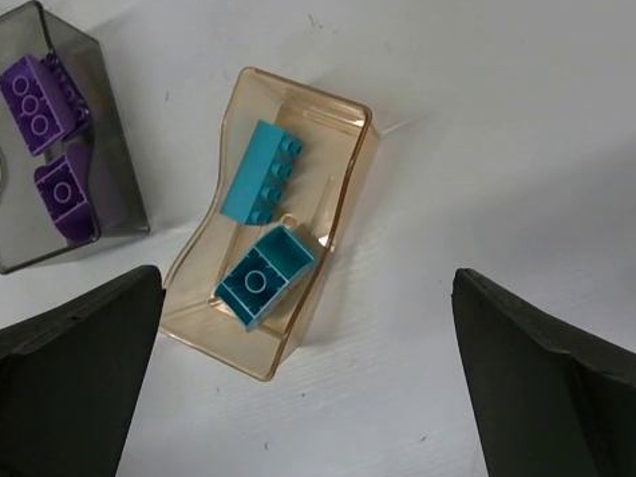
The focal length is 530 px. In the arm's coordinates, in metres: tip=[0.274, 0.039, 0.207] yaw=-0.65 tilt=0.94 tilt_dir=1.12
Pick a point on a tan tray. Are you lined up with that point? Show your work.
Tan tray: at (332, 125)
Where the gripper would land if lowered straight down: (398, 254)
Offset right in the image ≈ -0.043 m
Offset up in the image ≈ 0.084 m
Image right, in the arm's axes = (cos(yaw), sin(yaw)) = (cos(-0.65), sin(-0.65)) = (0.796, -0.605)
Image up, in the arm's axes = (-sin(yaw), cos(yaw)) = (0.605, 0.796)
Move = offset right * image right + offset up * image up = -0.043 * (0.796, -0.605) + 0.084 * (0.605, 0.796) = (0.017, 0.093) m
Target = tip + move = (0.274, 0.039) + (0.017, 0.093) = (0.291, 0.132) m
Distance to move = sqrt(0.017^2 + 0.093^2) = 0.095 m
Lined up (within 0.02 m)? 0.095 >= 0.02, so no
